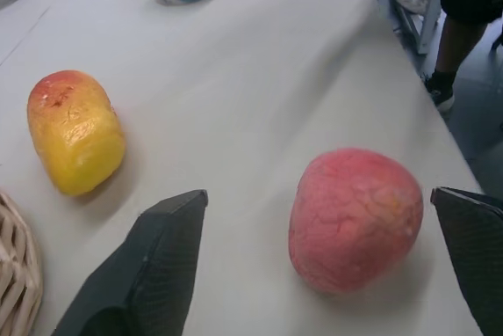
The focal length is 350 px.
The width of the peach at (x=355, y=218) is 1.9 in.
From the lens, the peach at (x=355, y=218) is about 4.8 in away.
